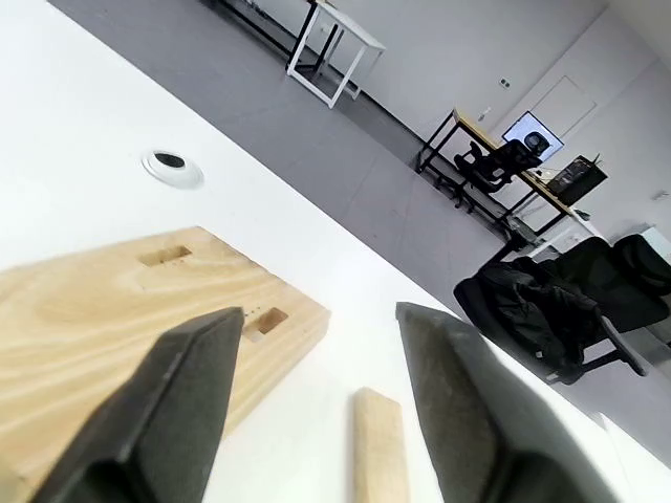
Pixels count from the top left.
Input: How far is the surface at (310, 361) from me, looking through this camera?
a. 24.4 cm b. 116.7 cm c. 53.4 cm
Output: a
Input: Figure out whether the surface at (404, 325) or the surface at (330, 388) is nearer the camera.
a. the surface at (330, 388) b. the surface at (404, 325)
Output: b
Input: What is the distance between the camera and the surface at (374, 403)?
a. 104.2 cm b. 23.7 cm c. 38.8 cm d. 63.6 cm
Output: b
